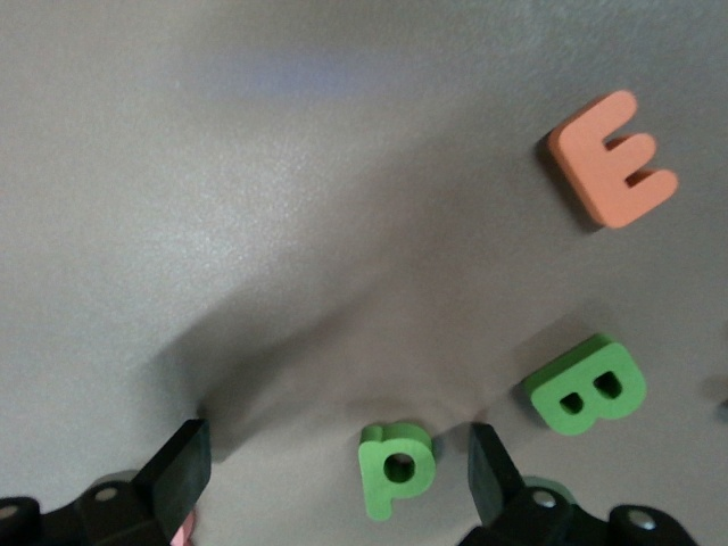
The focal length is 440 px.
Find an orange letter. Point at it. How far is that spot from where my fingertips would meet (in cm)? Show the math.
Where the fingertips would meet: pixel (339, 444), depth ≈ 16.4 cm
Orange letter: pixel (618, 192), depth ≈ 11.6 cm
Forward = object depth − fingertip depth = 11.6 − 16.4 = -4.8 cm
Right of the fingertips ≈ 7.7 cm
Down from the fingertips ≈ -8.5 cm
Straight-line distance = √(forward² + right² + down²) = √((-4.8)² + 7.7² + (-8.5)²) = 12.4 cm
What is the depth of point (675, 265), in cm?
12.9
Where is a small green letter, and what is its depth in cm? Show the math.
Position in the image: (395, 452)
Edge pixels: (362, 475), (435, 464)
Span in the image = √((435 − 362)² + (475 − 464)²) = 74 px
Real span ≈ 2.4 cm
Depth = focal length × real span ÷ span in the image = 440 × 2.4 ÷ 74 = 14.3 cm
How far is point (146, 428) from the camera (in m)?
0.15
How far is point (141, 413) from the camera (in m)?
0.15
